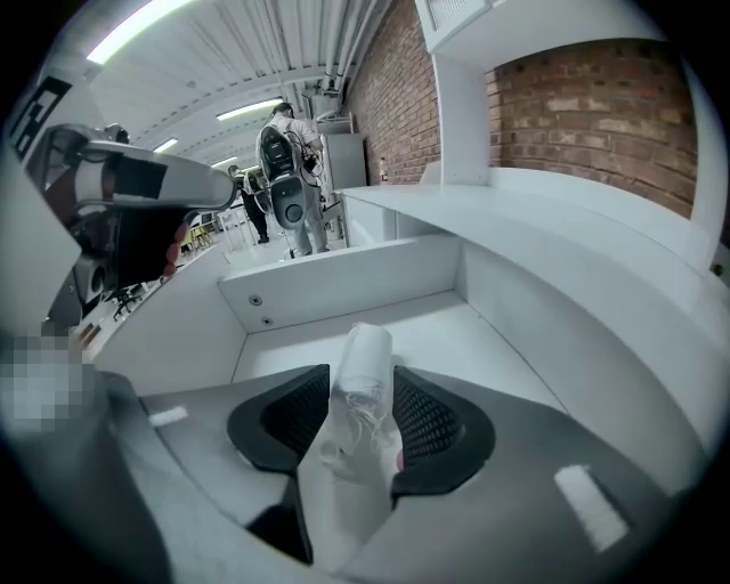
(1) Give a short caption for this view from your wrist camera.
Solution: Gripper holding an item over an open drawer
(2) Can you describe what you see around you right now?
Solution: My gripper is holding a pale, roughly cylindrical item over an open, box-like compartment in a piece of furniture. There is a brick wall on the right, and another robotic arm is visible on the left. Further back, people are standing in a large room with strip lights on the ceiling.
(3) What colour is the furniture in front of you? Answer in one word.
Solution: White
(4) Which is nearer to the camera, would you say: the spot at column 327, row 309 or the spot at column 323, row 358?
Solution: the spot at column 323, row 358
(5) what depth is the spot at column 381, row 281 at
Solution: around 195 millimeters
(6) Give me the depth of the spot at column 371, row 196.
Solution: around 212 millimeters
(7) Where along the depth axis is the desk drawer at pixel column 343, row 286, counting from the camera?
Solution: around 188 millimeters
